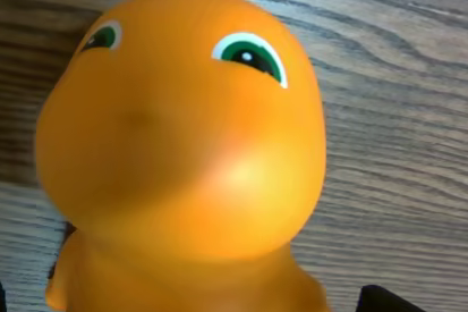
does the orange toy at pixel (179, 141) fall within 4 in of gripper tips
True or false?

True.

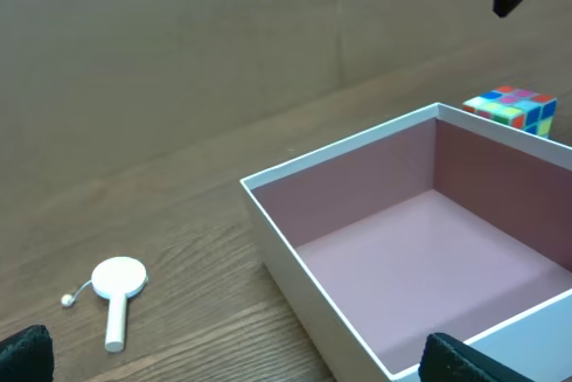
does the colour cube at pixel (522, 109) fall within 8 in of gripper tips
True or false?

False.

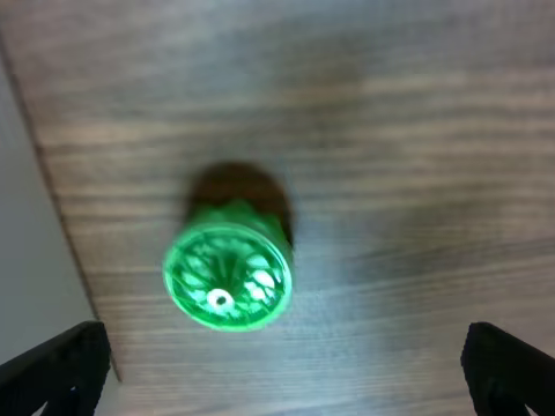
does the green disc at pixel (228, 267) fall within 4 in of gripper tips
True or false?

True.

